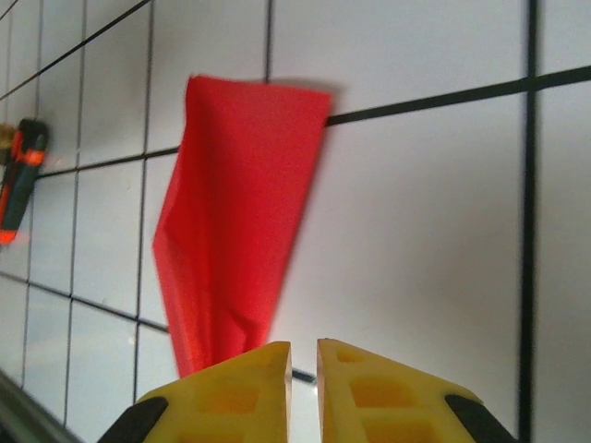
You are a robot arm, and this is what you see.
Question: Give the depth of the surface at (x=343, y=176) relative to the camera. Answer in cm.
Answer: 13.6cm.

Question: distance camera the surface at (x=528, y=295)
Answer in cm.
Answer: 9.9cm.

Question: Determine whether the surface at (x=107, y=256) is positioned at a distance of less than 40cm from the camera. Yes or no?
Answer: Yes.

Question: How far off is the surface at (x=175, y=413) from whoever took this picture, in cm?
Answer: 6.0cm.

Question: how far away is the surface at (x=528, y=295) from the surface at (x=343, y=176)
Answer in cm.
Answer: 7.0cm.

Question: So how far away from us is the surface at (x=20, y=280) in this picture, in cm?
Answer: 36.0cm.

